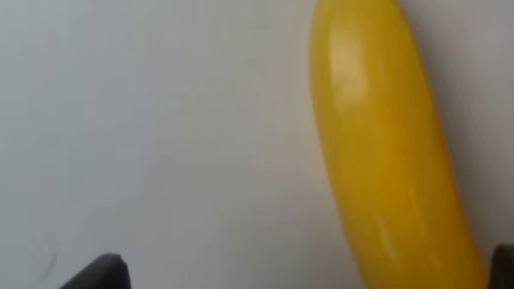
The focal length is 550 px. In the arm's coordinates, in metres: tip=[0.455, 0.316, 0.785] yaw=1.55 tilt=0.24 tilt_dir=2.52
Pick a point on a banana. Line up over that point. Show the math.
Banana: at (417, 256)
Where the gripper would land: (277, 188)
Offset right in the image ≈ 0.034 m
Offset up in the image ≈ -0.009 m
Image right, in the arm's axes = (cos(yaw), sin(yaw)) = (cos(1.55), sin(1.55)) = (0.021, 1.000)
Image up, in the arm's axes = (-sin(yaw), cos(yaw)) = (-1.000, 0.021)
Move = offset right × image right + offset up × image up = 0.034 × (0.021, 1.000) + (-0.009) × (-1.000, 0.021) = (0.010, 0.034) m
Goal = tip + move = (0.455, 0.316) + (0.010, 0.034) = (0.465, 0.350) m
Length of the move = √(0.010² + 0.034²) = 0.035 m
Lined up to begin with (within 0.02 m)? 0.035 ≥ 0.02, so no
